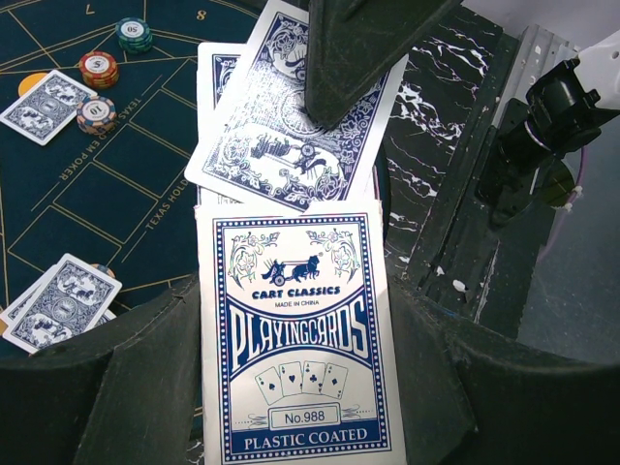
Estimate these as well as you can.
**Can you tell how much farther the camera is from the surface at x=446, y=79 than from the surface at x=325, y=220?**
The additional distance from the camera to the surface at x=446, y=79, beyond the surface at x=325, y=220, is 44.4 cm.

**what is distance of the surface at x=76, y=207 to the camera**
From the viewpoint of this photo, the surface at x=76, y=207 is 39.8 cm away.

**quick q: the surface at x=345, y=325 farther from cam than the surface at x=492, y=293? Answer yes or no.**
no

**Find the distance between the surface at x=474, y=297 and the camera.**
The depth of the surface at x=474, y=297 is 45.8 cm.

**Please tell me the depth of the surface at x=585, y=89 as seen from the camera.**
The camera is separated from the surface at x=585, y=89 by 40.5 cm.

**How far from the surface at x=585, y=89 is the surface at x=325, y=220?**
The surface at x=585, y=89 lies at a distance from the surface at x=325, y=220 of about 43.1 cm.

